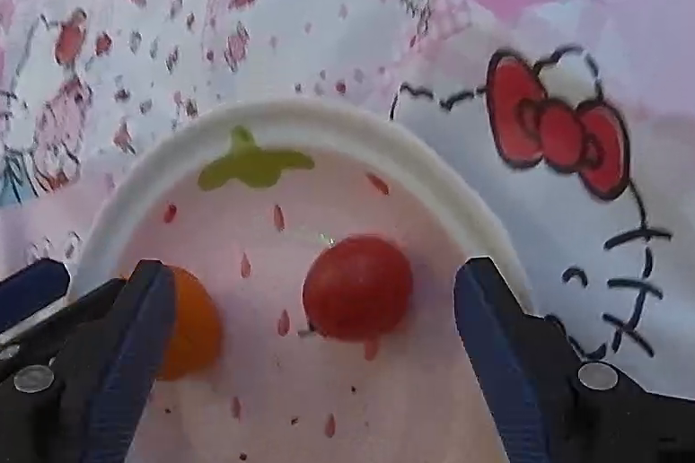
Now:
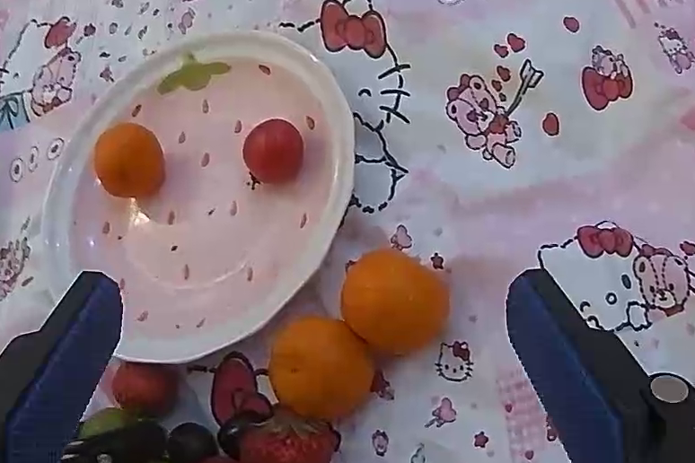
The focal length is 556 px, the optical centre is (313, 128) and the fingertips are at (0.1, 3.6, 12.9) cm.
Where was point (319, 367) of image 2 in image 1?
out of view
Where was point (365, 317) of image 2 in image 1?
out of view
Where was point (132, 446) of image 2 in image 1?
out of view
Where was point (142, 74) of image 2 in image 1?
[172, 157]
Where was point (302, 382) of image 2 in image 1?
out of view
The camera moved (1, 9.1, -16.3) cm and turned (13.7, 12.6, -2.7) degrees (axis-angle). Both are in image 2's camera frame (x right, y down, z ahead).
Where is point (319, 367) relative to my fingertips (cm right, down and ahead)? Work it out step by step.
Match in image 1: out of view, so can't triangulate
Depth ≈ 19.9 cm
Right of the camera ≈ 0.2 cm
Down from the camera ≈ 9.2 cm
From the fingertips = (right, down, depth) - fingertips = (0.2, 9.2, 19.9) - (0.1, 3.6, 12.9) = (0.1, 5.6, 7.0) cm
If I closed now, would that point be between the fingertips? no
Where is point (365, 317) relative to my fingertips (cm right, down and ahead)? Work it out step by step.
Match in image 1: out of view, so can't triangulate
Depth ≈ 20.3 cm
Right of the camera ≈ 2.0 cm
Down from the camera ≈ 7.2 cm
From the fingertips = (right, down, depth) - fingertips = (2.0, 7.2, 20.3) - (0.1, 3.6, 12.9) = (1.9, 3.6, 7.4) cm
If I closed now, would that point be between the fingertips? no
